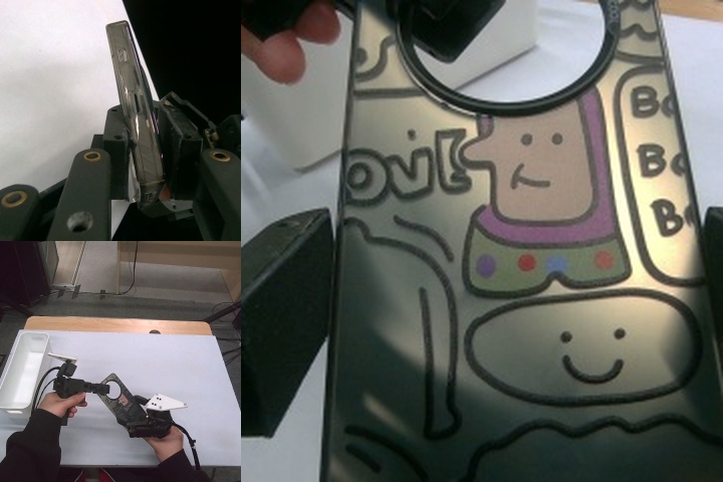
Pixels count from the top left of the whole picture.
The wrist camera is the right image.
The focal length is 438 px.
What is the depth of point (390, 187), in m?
0.091
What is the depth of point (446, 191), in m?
0.091
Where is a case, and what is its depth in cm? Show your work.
Position in the image: (533, 302)
Edge pixels: (340, 241), (699, 241)
Apparent size = 699 - 340 = 359 px
Actual size: about 7.1 cm
Distance from the camera = focal length * actual size / apparent size = 438 * 7.1 / 359 = 8.7 cm
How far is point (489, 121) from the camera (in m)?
0.097
